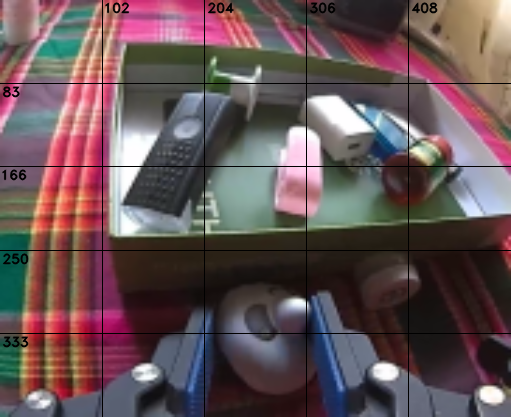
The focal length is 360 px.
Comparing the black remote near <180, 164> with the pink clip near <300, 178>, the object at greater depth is the pink clip.
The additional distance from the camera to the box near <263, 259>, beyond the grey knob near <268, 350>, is 23 mm.
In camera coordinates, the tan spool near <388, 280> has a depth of 135 mm.
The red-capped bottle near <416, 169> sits 184 mm from the camera.
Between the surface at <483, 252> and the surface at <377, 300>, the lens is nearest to the surface at <377, 300>.
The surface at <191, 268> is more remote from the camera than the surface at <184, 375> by 48 mm.
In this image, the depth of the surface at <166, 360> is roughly 85 mm.
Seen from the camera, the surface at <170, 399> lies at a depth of 72 mm.
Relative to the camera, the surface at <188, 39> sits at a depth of 286 mm.
